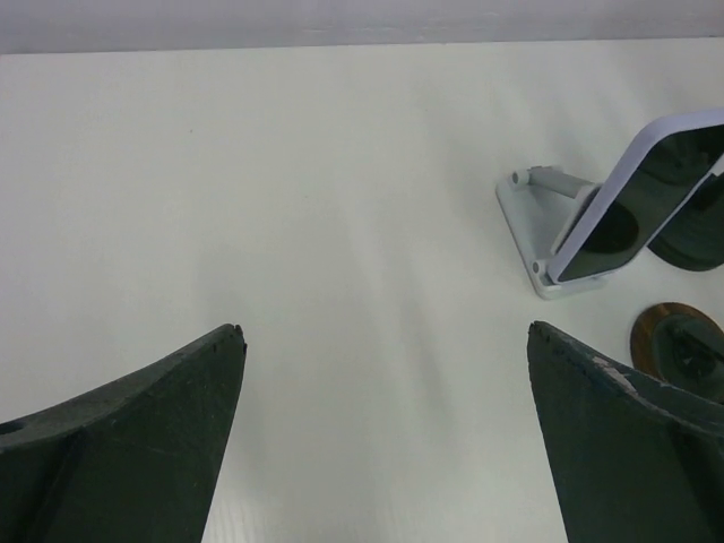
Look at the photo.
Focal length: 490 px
The point at (x=253, y=167) farther than the point at (x=106, y=370) by?
[a] 26 millimeters
[b] 44 millimeters
[c] 72 millimeters
=> c
Compute the depth of the point at (x=34, y=40) in camera coordinates.
[a] 186 millimeters
[b] 835 millimeters
[c] 1766 millimeters
[d] 394 millimeters
=> d
camera distance: the point at (x=664, y=240) less than the point at (x=371, y=390)?
[a] No
[b] Yes
=> a
From where this photo was taken, how far away is the point at (x=221, y=445)?
[a] 30 millimeters
[b] 14 millimeters
[c] 131 millimeters
[d] 62 millimeters
=> c
